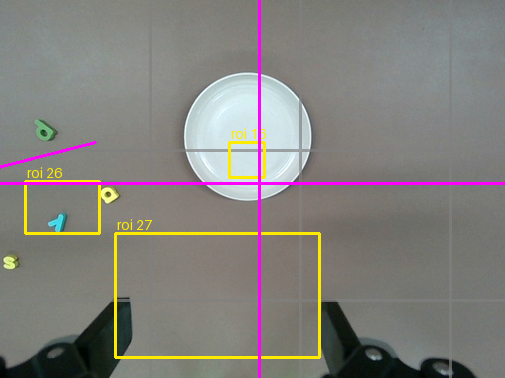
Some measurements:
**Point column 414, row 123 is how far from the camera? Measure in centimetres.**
It's 52.6 cm away.

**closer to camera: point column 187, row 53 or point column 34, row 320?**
Pretty sure it's point column 187, row 53.

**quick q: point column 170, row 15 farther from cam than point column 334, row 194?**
Nope.

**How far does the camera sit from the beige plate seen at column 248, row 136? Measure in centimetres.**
Roughly 52.1 cm from the viewpoint.

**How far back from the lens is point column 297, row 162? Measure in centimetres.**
Around 52.1 cm.

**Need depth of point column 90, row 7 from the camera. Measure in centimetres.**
47.4 cm or so.

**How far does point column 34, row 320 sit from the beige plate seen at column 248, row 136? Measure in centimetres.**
I'd say 53.5 cm.

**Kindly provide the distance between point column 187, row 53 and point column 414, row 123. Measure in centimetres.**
38.1 cm

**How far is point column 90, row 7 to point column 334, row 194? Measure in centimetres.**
About 47.9 cm.

